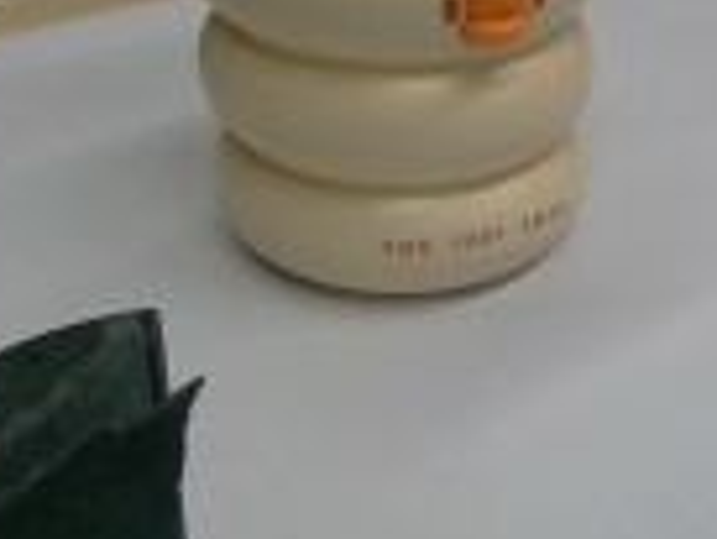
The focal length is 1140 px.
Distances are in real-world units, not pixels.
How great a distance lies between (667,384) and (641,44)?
21.7 centimetres

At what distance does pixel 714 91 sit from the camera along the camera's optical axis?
1.358 ft

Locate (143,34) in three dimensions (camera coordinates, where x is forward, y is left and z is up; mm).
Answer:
(455, 77, 88)

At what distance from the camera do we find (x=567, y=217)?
1.017 feet

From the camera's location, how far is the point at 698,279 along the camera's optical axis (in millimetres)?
311

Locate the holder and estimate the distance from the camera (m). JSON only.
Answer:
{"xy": [395, 60], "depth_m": 0.262}

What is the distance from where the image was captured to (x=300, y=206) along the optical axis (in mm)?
291

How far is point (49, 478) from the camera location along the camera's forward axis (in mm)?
73

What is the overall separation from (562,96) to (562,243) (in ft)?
0.19

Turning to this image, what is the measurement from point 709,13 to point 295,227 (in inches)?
10.43

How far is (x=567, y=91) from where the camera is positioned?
0.28m

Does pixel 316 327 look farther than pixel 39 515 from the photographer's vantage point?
Yes

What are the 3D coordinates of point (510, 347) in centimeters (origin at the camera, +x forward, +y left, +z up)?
(28.9, -3.9, -2.0)

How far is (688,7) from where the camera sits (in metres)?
0.48

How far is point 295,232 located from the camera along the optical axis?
29.5 centimetres

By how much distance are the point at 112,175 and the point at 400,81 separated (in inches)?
5.12
